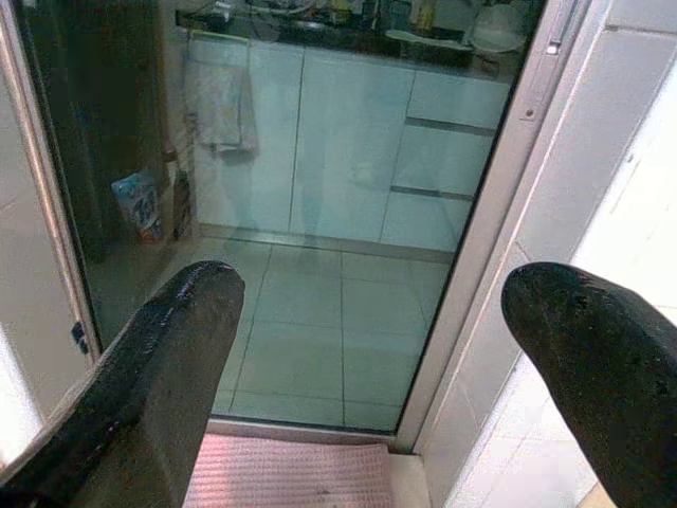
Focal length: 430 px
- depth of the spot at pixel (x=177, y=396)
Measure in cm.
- Its depth is about 6.7 centimetres.
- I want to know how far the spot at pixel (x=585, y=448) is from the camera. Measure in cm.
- It's about 7.8 centimetres away.
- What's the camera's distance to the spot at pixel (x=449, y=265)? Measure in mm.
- That's 698 millimetres.
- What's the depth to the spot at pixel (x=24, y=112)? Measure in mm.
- Approximately 539 millimetres.
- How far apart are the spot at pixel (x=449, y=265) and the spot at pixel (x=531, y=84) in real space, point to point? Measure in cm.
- Straight line: 29.5 centimetres.
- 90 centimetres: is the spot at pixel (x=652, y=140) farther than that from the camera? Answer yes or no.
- no
